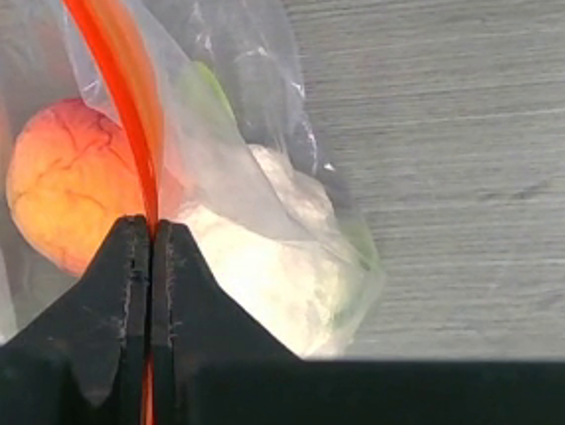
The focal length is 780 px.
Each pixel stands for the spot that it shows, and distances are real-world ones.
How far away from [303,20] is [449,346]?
0.168 m

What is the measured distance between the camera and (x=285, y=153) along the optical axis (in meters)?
0.369

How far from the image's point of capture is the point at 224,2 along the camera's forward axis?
0.362m

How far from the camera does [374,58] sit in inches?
14.32

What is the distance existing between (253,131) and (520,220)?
0.128 metres

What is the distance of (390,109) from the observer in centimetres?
36.7

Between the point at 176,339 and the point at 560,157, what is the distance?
313 millimetres

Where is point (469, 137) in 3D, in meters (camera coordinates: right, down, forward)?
(0.084, -0.035, 0.368)

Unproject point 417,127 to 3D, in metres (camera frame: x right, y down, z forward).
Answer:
(0.061, -0.040, 0.368)

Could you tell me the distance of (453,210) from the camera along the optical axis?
0.373 metres

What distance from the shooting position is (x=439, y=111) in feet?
1.202

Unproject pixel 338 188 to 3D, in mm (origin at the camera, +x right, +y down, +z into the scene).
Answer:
(26, -12, 374)

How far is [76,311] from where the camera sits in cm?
9.4

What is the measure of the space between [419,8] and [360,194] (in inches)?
3.53

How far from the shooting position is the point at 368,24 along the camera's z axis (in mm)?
361

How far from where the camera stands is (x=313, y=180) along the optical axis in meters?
0.370

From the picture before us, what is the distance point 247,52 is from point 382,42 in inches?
2.45
